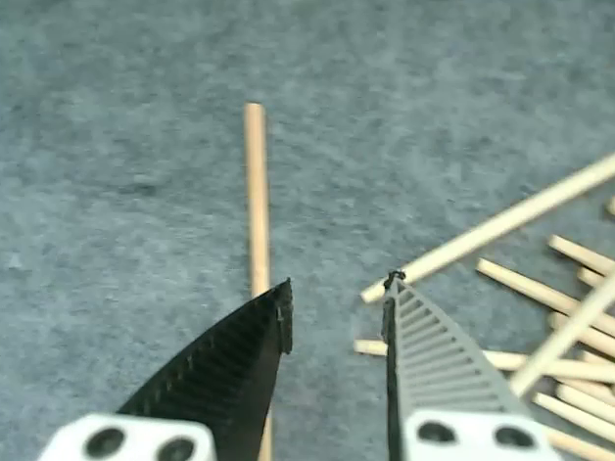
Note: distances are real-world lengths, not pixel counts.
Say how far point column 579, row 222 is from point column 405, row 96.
A straight line from point column 579, row 222 to point column 405, row 96 would be 0.069 m long.

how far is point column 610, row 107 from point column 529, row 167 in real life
From point column 529, row 167 to point column 610, row 107 it is 0.030 m.

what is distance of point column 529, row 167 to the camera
The camera is separated from point column 529, row 167 by 0.142 m.

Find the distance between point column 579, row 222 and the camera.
Along the camera's viewing axis, point column 579, row 222 is 0.144 m out.

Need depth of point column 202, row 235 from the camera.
From the viewpoint of this photo, point column 202, row 235 is 0.156 m away.

